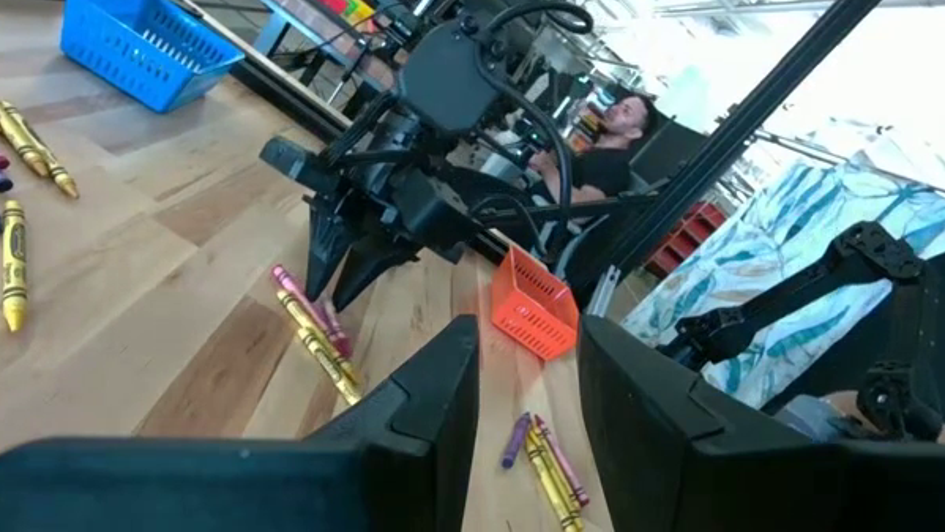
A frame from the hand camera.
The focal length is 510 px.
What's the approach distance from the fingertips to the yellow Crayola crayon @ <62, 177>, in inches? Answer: 8.7 in
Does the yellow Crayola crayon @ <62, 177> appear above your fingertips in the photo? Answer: yes
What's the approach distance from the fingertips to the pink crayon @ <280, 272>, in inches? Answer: 10.9 in
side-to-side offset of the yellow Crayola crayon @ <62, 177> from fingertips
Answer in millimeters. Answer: 282 mm to the left
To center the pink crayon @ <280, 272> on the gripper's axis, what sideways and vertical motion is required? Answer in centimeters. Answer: 17.7 cm to the left / 9.8 cm down
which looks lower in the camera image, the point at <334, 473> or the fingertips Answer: the point at <334, 473>
